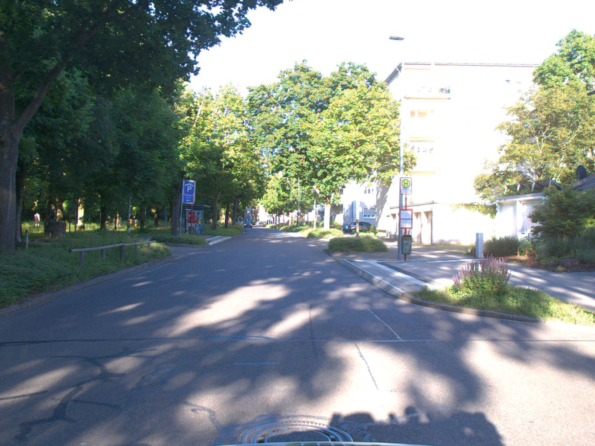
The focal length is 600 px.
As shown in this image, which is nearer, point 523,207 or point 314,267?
point 314,267

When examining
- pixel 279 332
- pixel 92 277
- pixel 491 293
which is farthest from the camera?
pixel 92 277

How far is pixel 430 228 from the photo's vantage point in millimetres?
37288

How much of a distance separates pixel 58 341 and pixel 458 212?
2990cm

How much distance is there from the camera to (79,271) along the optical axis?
47.3 feet

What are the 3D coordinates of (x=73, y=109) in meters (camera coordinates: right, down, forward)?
(-7.27, -3.50, 19.53)

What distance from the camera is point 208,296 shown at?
12.0 meters

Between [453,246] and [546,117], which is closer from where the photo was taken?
[453,246]

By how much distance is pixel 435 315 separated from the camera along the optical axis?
32.2ft

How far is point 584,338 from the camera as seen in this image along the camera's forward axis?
8.12m

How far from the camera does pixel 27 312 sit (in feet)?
34.1

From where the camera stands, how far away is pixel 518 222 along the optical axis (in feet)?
105

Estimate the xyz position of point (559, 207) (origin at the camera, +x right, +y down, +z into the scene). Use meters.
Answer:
(9.30, -0.50, 21.21)

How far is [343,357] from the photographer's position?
6.85 m

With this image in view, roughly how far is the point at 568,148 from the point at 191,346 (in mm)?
36871

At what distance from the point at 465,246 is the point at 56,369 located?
26287 mm

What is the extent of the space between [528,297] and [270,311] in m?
4.63

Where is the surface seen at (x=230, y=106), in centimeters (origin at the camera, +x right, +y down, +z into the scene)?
(-616, -1018, 5520)

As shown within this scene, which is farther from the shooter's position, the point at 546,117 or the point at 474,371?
the point at 546,117

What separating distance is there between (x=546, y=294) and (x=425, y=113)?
164 ft

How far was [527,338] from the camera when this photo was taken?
8.10m

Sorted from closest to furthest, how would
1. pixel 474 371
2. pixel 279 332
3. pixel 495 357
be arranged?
pixel 474 371 < pixel 495 357 < pixel 279 332

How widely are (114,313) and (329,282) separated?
6.31 metres
